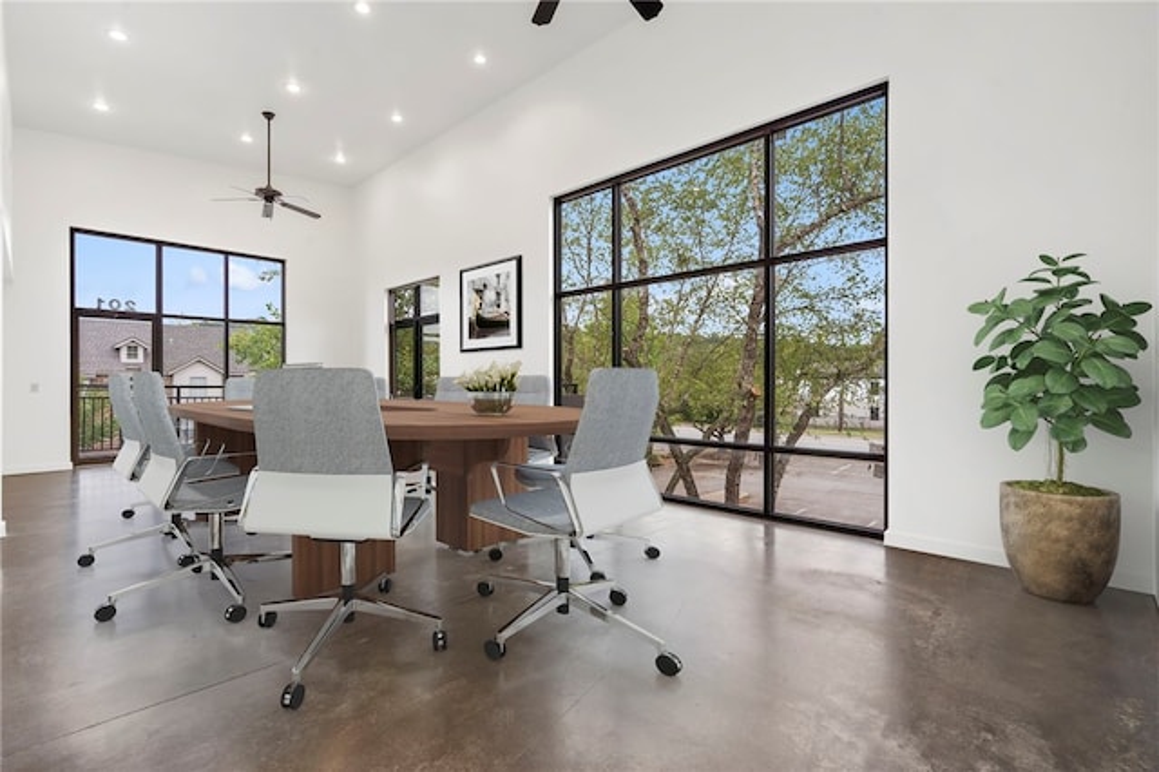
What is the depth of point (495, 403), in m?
2.517
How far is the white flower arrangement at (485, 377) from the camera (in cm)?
257.2
